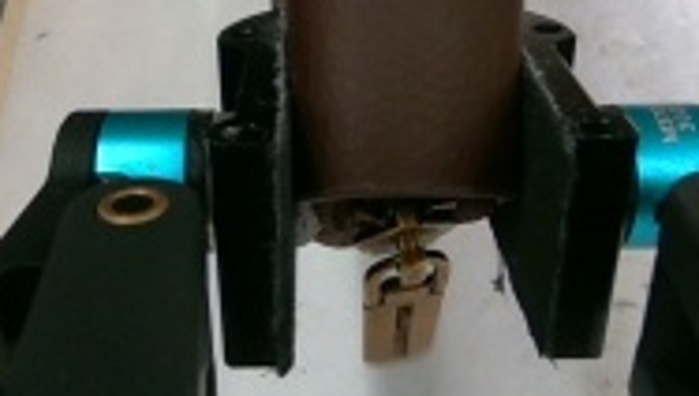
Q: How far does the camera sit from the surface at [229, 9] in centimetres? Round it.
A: About 24cm
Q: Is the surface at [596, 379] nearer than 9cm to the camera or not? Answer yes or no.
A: No
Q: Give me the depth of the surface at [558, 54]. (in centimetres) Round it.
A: About 10cm
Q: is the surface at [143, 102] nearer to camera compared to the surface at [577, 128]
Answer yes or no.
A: No
